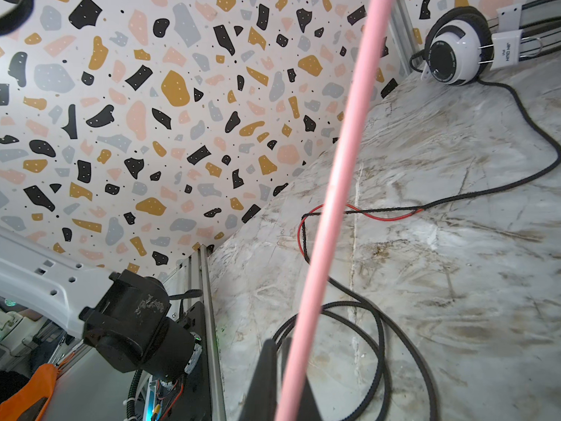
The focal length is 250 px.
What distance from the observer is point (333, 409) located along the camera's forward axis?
217 millimetres

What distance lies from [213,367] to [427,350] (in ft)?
0.852

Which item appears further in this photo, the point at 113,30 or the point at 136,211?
the point at 136,211

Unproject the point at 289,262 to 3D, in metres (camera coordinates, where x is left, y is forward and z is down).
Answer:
(-0.013, 0.391, 0.077)

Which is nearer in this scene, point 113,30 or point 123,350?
point 123,350

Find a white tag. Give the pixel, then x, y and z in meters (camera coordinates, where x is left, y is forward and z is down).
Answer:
[507, 47], at (-0.329, 0.362, -0.221)

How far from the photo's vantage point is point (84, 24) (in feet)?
1.544

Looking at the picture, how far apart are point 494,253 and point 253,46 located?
1.886 feet

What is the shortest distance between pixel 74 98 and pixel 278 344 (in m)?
0.578

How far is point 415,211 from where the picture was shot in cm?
31.1

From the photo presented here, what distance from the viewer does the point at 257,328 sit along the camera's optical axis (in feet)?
1.101

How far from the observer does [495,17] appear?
489 millimetres

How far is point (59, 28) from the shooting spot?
46.1cm

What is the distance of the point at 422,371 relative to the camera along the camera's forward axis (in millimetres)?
193

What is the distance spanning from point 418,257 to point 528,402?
0.129 metres

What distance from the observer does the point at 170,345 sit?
0.325 meters

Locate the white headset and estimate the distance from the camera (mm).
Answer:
[454, 51], 404 mm

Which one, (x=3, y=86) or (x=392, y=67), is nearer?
(x=3, y=86)

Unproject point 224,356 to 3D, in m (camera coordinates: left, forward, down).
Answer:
(0.076, 0.335, 0.183)
